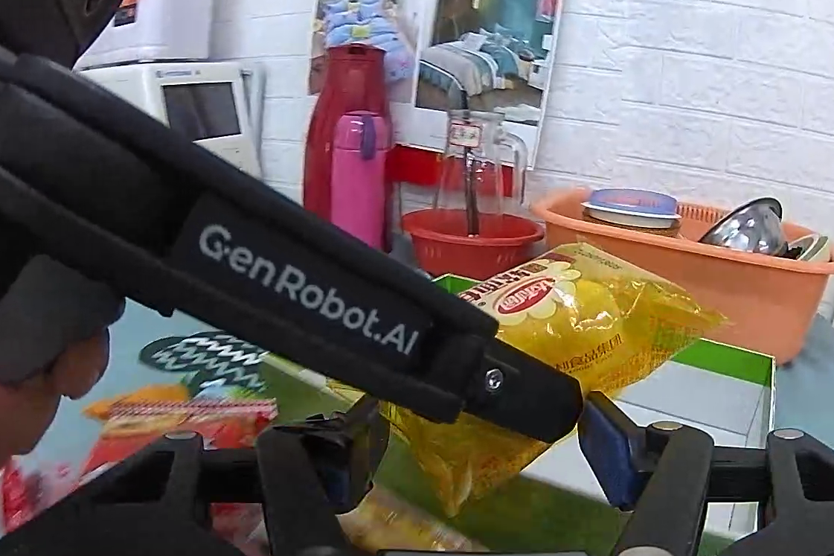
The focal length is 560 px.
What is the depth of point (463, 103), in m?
0.693
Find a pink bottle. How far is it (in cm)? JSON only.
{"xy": [361, 132], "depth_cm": 54.4}
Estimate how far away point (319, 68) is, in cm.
75.2
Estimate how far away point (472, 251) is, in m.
0.595
